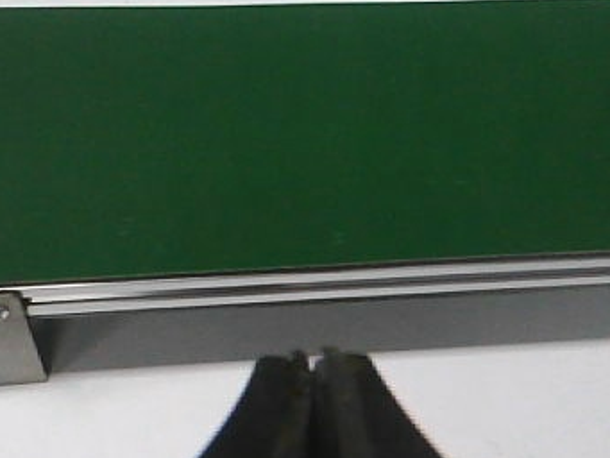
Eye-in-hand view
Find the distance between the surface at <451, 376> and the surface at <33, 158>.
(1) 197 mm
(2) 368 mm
(1)
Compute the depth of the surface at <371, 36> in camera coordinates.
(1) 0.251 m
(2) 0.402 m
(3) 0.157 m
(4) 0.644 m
(2)
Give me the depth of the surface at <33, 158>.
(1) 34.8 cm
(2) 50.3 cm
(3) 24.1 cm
(1)
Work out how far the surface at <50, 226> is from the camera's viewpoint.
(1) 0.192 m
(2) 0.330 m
(2)
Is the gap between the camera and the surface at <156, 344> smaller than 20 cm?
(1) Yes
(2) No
(2)
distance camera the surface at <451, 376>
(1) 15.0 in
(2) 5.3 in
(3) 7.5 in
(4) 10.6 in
(1)
